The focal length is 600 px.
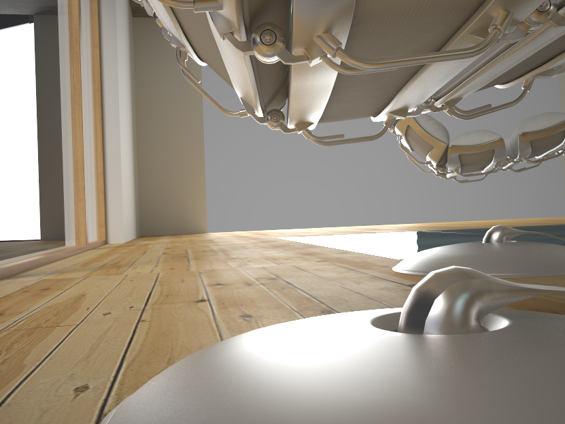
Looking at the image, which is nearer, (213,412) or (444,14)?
(444,14)

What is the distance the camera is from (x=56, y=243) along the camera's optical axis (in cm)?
284

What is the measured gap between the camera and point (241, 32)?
347 mm

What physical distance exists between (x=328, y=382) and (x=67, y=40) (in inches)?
133

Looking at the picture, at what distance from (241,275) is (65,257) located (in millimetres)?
1611

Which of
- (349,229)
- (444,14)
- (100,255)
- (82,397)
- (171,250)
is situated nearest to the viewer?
(444,14)

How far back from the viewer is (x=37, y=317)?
3.47ft

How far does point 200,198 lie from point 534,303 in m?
6.05

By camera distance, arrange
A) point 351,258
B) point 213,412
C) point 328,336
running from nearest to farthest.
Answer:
point 213,412 < point 328,336 < point 351,258

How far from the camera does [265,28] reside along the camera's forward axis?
34cm

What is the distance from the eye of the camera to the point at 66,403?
1.77 ft

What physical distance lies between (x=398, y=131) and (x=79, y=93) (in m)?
2.72

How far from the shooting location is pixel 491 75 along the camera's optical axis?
520 millimetres

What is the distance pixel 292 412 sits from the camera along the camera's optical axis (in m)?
0.35

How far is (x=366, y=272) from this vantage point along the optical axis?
5.21ft

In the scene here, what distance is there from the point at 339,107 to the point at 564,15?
264 millimetres

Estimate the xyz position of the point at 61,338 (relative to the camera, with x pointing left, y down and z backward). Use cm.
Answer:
(31, 18, -85)

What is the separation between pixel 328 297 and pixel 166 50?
617 centimetres

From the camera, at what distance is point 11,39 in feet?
7.13

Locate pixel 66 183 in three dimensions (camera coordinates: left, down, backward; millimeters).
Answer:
(1125, -149, -3174)

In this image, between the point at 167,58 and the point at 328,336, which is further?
the point at 167,58

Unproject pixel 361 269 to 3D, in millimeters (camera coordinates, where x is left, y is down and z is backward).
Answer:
(-222, 160, -1689)

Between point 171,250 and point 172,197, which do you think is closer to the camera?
point 171,250
